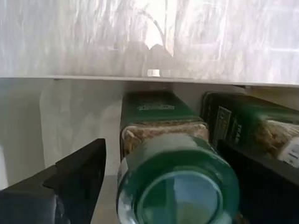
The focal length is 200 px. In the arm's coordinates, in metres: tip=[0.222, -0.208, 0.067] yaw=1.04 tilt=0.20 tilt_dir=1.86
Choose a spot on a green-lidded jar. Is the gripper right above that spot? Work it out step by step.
Green-lidded jar: at (177, 180)
Going straight down, the gripper lands at: (163, 147)
Error right in the image ≈ -0.005 m (measured in the arm's xy plane; from this camera angle, the point appears right of the landing spot)
Error up in the image ≈ 0.004 m
Image right, in the arm's axes = (cos(yaw), sin(yaw)) = (cos(1.04), sin(1.04)) = (0.506, 0.862)
Image up, in the arm's axes = (-sin(yaw), cos(yaw)) = (-0.862, 0.506)
Move = error right * image right + error up * image up = -0.005 * (0.506, 0.862) + 0.004 * (-0.862, 0.506) = (-0.006, -0.002) m
Goal = tip + move = (0.222, -0.208) + (-0.006, -0.002) = (0.216, -0.210) m
Length of the move = sqrt((-0.006)^2 + (-0.002)^2) = 0.006 m
Lined up (within 0.02 m)? 0.006 < 0.02, so yes
